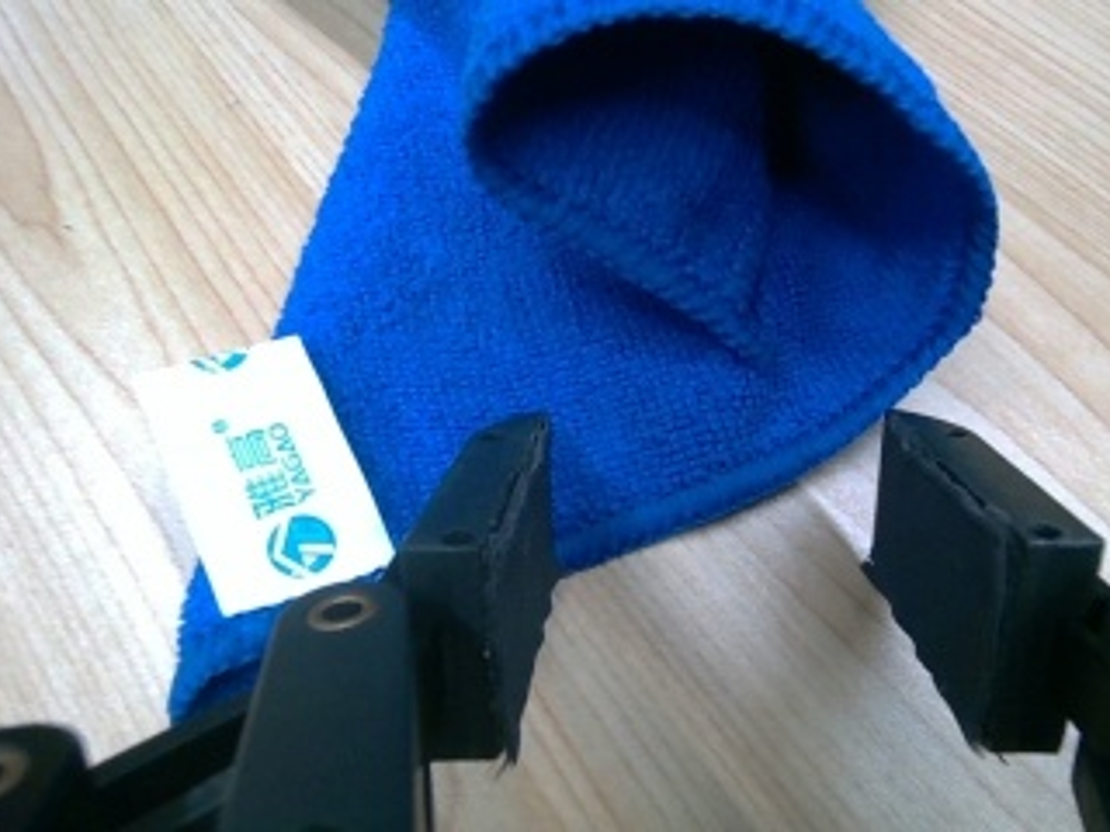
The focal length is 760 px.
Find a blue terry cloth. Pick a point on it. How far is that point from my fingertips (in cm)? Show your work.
Where the fingertips would meet: at (713, 459), depth ≈ 11.2 cm
Blue terry cloth: at (653, 240), depth ≈ 11.0 cm
Forward = object depth − fingertip depth = 11.0 − 11.2 = -0.2 cm
Right of the fingertips ≈ -0.9 cm
Down from the fingertips ≈ -3.2 cm
Distance = √(forward² + right² + down²) = √((-0.2)² + (-0.9)² + (-3.2)²) = 3.3 cm
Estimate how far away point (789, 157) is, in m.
0.127
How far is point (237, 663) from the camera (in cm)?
8.3
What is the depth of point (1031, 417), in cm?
12.5
